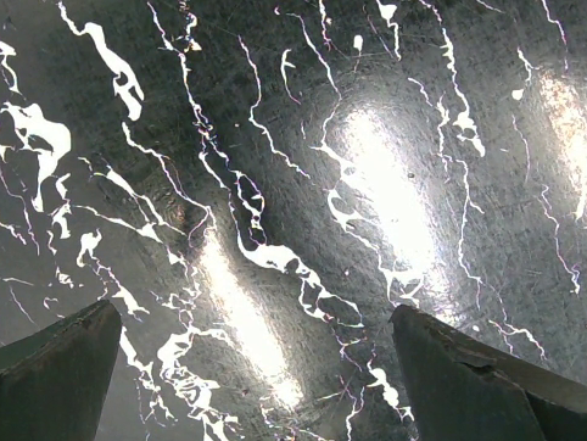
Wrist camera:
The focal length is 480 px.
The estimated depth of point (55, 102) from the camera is 247 mm.
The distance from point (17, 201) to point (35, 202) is 10 mm.
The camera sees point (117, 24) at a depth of 244 mm.
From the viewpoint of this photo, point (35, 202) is 254 mm away.
